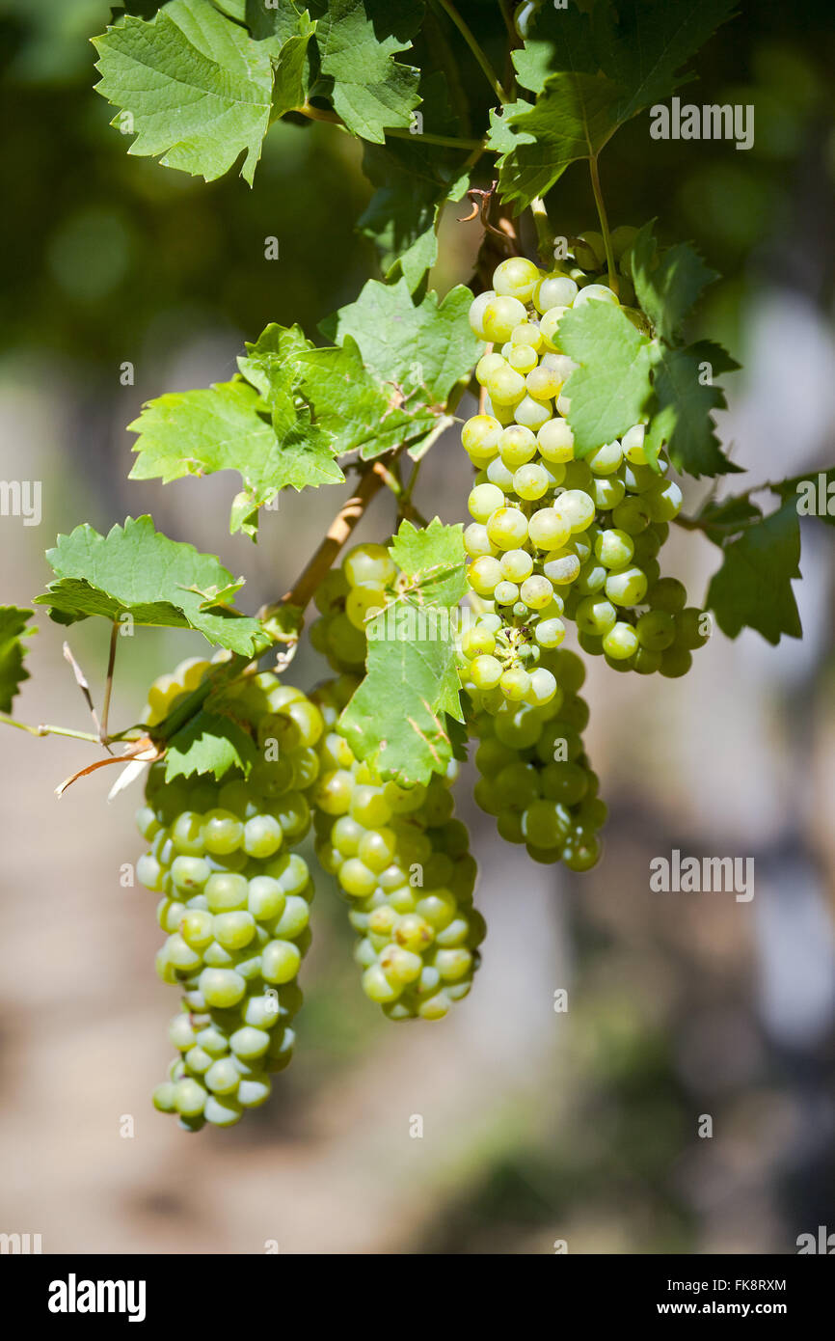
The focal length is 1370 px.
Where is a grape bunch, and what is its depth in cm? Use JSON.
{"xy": [233, 897], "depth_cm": 53.3}
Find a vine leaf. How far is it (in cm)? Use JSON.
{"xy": [413, 663], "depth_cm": 48.0}
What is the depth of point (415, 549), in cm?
48.5
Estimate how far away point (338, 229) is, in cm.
74.7
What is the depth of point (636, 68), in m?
0.44
